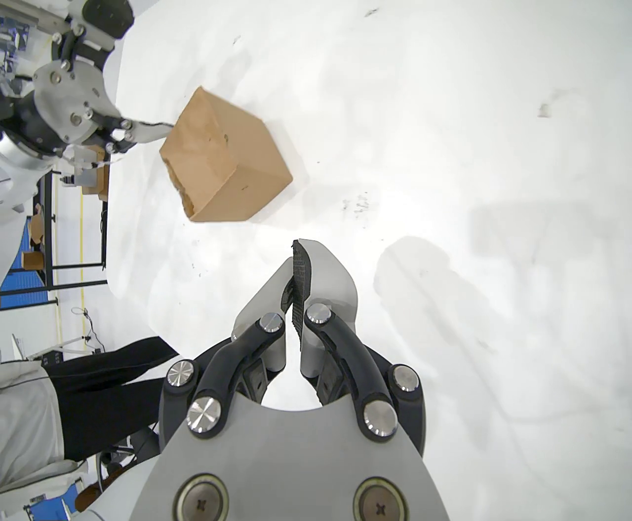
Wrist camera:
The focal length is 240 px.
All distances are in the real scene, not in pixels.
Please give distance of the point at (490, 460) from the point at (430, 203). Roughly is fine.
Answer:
roughly 8 inches
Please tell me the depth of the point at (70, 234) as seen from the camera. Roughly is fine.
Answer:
roughly 89 inches
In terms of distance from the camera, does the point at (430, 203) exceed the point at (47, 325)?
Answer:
nope
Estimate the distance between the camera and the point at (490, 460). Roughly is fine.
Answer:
roughly 6 inches
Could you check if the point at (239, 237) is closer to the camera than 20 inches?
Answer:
yep
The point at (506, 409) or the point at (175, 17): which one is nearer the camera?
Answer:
the point at (506, 409)
